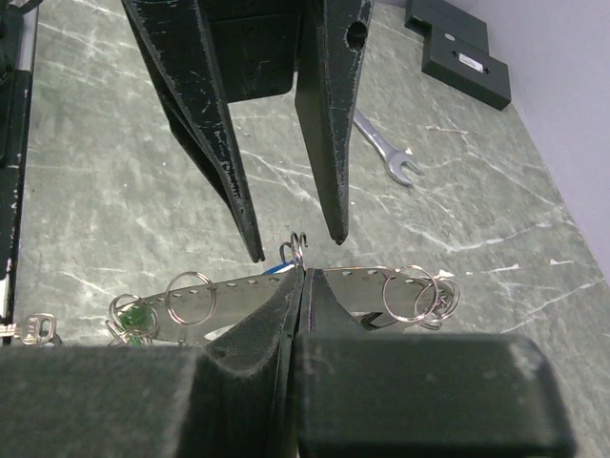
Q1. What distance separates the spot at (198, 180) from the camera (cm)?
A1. 43.0 cm.

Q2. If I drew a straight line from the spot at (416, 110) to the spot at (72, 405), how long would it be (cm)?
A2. 63.2 cm.

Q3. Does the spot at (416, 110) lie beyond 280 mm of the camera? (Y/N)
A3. Y.

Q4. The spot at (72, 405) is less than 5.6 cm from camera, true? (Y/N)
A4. Y.

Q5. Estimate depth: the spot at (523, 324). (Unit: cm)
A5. 48.6 cm.

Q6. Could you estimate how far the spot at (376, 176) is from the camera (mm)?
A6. 518 mm.

